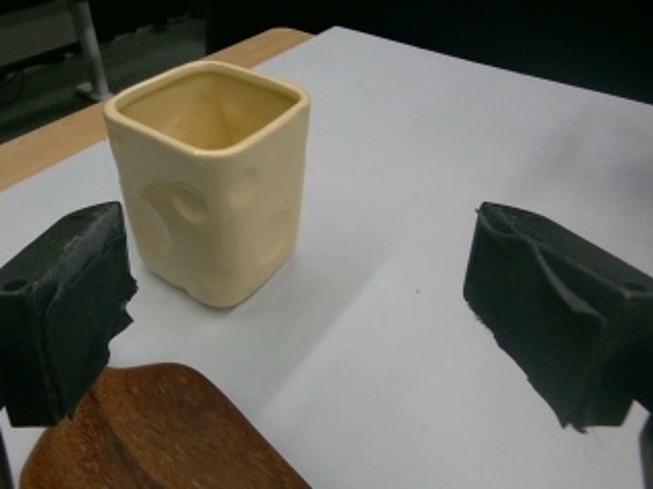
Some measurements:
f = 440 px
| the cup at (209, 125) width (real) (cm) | 9 |
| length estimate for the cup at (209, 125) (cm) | 13 |
